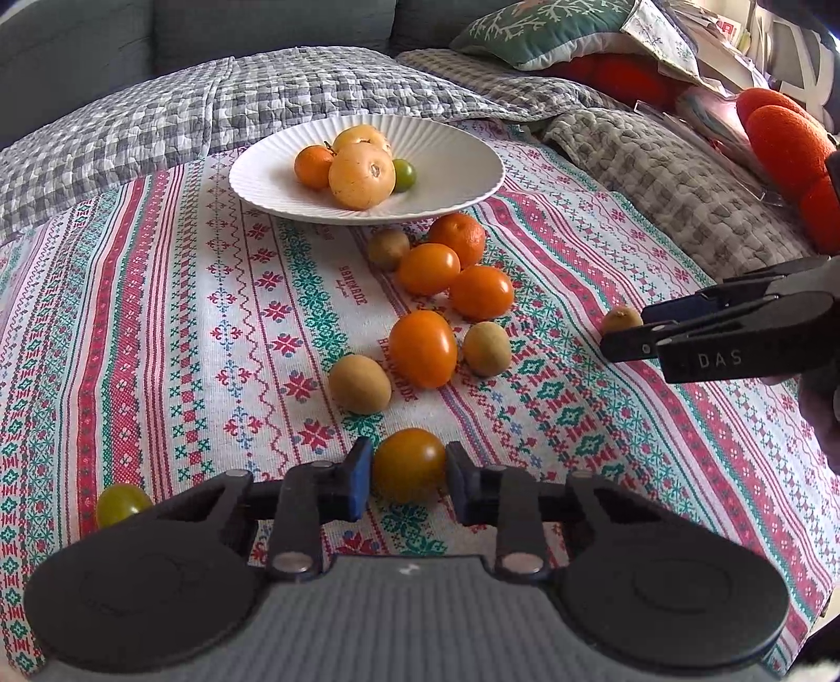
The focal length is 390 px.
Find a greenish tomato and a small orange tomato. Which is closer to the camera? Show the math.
Greenish tomato: pixel (122, 503), depth ≈ 11.6 cm
Small orange tomato: pixel (409, 461), depth ≈ 13.8 cm
Compare the depths: 11.6 < 13.8
Closer: greenish tomato
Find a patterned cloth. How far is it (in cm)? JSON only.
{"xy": [158, 315], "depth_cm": 20.4}
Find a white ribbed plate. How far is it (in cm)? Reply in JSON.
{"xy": [462, 173], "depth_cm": 29.1}
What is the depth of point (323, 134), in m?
0.326
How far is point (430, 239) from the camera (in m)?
0.244
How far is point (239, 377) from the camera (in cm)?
18.6
